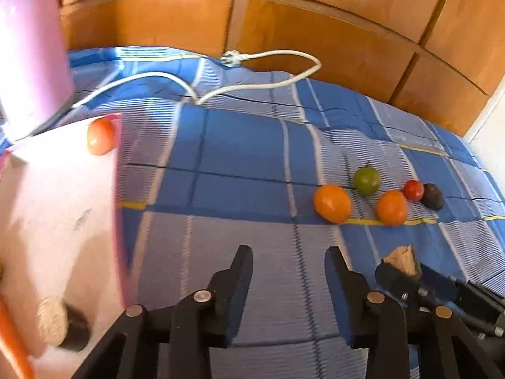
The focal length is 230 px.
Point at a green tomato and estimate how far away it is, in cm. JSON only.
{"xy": [367, 180], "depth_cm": 24.8}
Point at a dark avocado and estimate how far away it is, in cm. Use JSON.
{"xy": [433, 196], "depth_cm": 27.5}
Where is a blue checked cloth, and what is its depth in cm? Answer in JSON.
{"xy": [251, 154], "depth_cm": 24.9}
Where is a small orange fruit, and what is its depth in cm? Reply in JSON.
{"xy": [100, 136], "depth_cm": 16.6}
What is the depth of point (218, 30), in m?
0.325
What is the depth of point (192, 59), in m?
0.333
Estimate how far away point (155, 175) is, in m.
0.196
